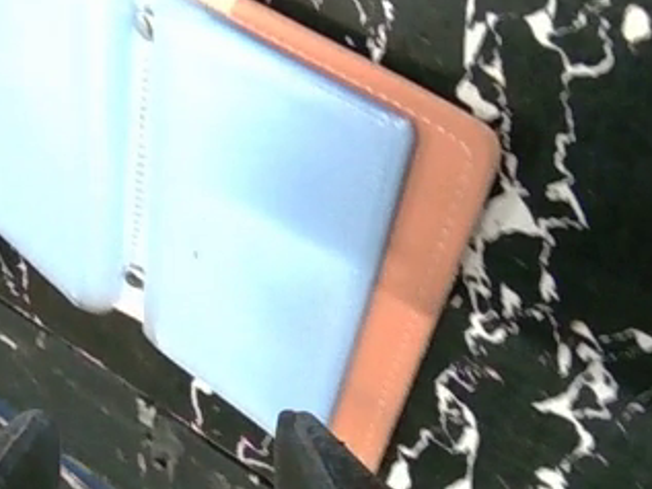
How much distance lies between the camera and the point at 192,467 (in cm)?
27.2

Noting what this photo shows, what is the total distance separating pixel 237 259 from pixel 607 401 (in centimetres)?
8.2

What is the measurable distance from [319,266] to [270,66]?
0.135 feet

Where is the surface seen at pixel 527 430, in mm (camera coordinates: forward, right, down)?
(179, 39, 37)

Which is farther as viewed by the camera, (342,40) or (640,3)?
(342,40)

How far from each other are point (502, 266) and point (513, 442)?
0.04m

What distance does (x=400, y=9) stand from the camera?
0.16 metres

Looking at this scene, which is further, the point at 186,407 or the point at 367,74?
the point at 186,407

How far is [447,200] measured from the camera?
160mm

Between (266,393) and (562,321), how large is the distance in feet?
0.26

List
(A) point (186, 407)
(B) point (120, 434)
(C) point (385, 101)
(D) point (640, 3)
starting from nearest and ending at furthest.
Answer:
(D) point (640, 3)
(C) point (385, 101)
(A) point (186, 407)
(B) point (120, 434)

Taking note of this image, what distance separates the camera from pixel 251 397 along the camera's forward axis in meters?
0.22

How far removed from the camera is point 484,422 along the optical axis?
0.604ft

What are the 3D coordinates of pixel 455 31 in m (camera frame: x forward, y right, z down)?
(0.151, 0.020, -0.034)

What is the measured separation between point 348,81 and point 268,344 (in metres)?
0.07

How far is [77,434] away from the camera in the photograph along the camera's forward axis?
323mm

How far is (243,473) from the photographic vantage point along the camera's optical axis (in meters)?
0.25

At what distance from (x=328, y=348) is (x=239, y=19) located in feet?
0.23

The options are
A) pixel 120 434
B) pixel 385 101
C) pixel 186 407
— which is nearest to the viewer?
pixel 385 101

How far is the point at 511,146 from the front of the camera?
0.15 meters

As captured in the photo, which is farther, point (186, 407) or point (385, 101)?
point (186, 407)

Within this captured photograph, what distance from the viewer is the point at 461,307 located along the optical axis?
0.576 ft

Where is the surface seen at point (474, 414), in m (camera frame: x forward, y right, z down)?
(0.186, 0.030, 0.035)
